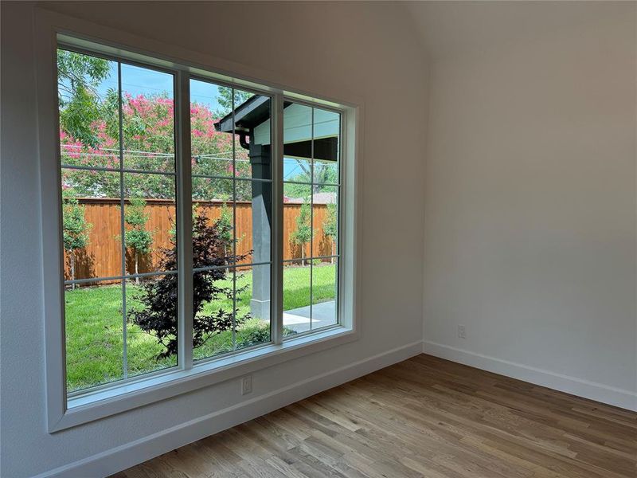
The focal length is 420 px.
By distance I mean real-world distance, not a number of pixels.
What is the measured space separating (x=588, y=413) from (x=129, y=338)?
3110 mm

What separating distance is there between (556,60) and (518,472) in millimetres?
2965

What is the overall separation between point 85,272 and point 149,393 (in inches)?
29.2

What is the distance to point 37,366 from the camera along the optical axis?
1946 mm

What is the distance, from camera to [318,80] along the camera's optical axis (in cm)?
309

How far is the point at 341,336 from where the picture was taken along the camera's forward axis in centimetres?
337

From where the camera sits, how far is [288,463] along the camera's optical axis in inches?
91.3

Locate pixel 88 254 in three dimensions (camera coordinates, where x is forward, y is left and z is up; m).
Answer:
(2.18, 1.20, -0.08)

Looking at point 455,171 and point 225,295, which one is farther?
point 455,171

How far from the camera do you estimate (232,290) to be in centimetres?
279

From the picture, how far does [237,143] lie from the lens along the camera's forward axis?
277 cm

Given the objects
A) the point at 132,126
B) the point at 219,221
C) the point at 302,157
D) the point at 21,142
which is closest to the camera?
the point at 21,142

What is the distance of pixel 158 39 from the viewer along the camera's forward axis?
7.41ft

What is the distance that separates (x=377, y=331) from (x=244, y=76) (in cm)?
238

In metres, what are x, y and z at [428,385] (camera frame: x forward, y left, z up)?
(3.41, -0.90, -1.20)

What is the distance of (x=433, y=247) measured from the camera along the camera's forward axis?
414cm

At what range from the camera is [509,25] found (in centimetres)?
343

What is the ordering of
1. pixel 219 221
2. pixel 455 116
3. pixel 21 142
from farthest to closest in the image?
pixel 455 116 → pixel 219 221 → pixel 21 142

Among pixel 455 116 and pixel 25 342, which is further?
pixel 455 116

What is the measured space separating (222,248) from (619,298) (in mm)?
2881

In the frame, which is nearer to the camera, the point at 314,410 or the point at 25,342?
the point at 25,342

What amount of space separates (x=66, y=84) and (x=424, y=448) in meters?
2.78

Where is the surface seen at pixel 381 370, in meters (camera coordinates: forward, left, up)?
(3.74, -0.56, -1.17)
